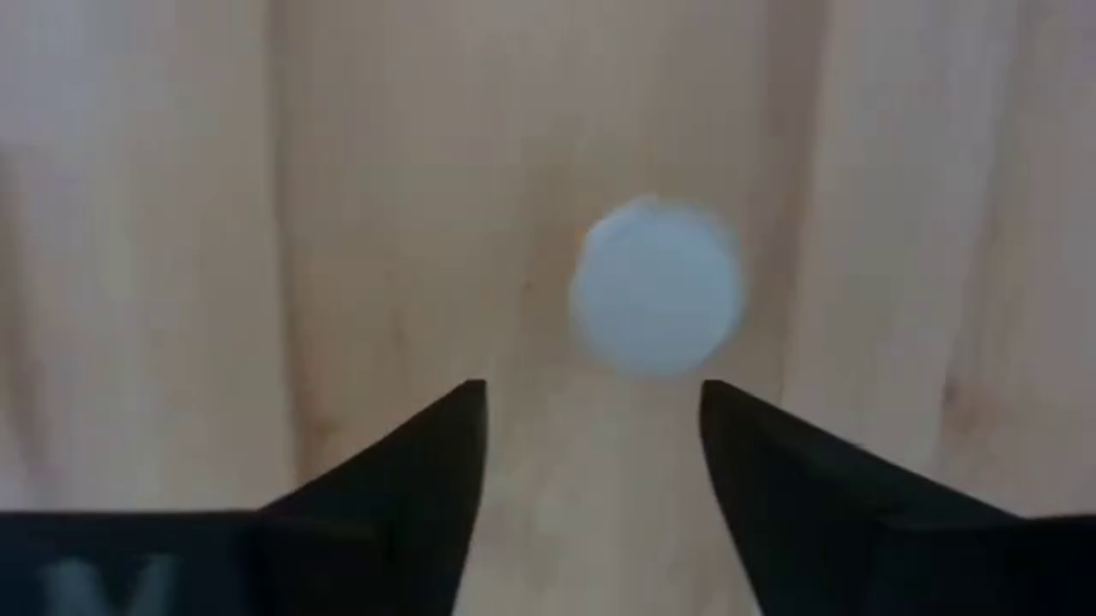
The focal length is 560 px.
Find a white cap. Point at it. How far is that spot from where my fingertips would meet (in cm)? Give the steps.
Where the fingertips would meet: at (603, 410), depth ~ 11.0 cm
White cap: at (656, 308), depth ~ 9.9 cm
Forward = object depth - fingertip depth = 9.9 - 11.0 = -1.1 cm
Right of the fingertips ~ 0.9 cm
Down from the fingertips ~ -2.0 cm
Distance = sqrt(forward**2 + right**2 + down**2) = sqrt((-1.1)**2 + 0.9**2 + (-2.0)**2) = 2.5 cm
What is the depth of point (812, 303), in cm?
15.6
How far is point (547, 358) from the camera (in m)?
0.16
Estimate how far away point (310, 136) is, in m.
0.15
